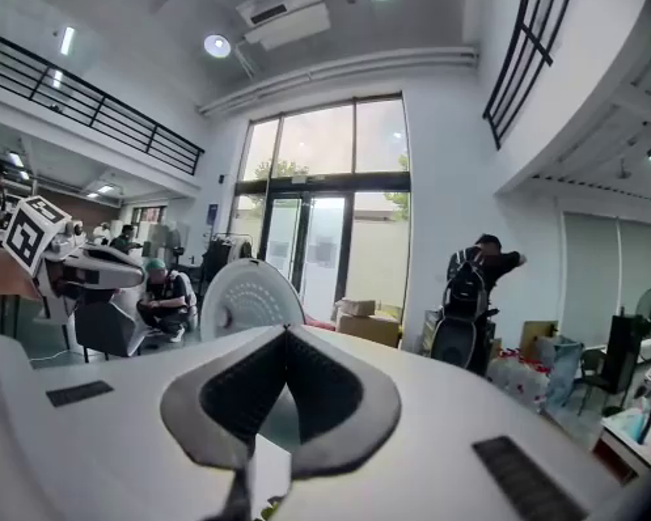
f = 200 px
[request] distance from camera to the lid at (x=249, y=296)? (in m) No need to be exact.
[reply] 0.4 metres
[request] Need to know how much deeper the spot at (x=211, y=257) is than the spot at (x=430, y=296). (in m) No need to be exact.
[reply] 0.7 metres
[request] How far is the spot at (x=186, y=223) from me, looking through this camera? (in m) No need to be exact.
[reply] 3.7 metres
